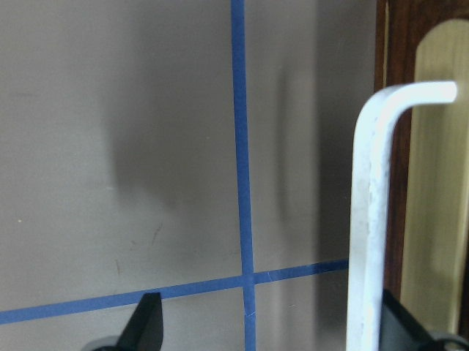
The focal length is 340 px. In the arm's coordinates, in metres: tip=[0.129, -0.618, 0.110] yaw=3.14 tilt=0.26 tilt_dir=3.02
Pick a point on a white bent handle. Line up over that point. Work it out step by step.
White bent handle: pixel (379, 113)
Where the gripper would land: (215, 228)
Gap right in the picture ≈ 0.041 m
Gap up in the picture ≈ 0.084 m
Picture right, in the arm's axes = (cos(yaw), sin(yaw)) = (cos(3.14), sin(3.14)) = (-1.000, 0.002)
Picture up, in the arm's axes = (-sin(yaw), cos(yaw)) = (-0.002, -1.000)
Move = gap right × picture right + gap up × picture up = 0.041 × (-1.000, 0.002) + 0.084 × (-0.002, -1.000) = (-0.041, -0.084) m
Target = tip + move = (0.129, -0.618) + (-0.041, -0.084) = (0.088, -0.702) m
Distance to move = √((-0.041)² + (-0.084)²) = 0.093 m
Already lined up (within 0.02 m)? 0.093 ≥ 0.02, so no
